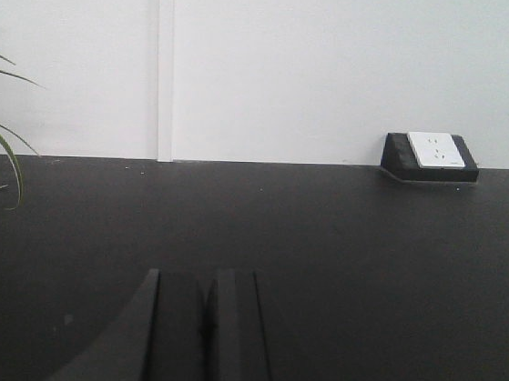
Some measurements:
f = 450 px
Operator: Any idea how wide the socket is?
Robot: 89 mm
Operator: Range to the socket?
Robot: 835 mm
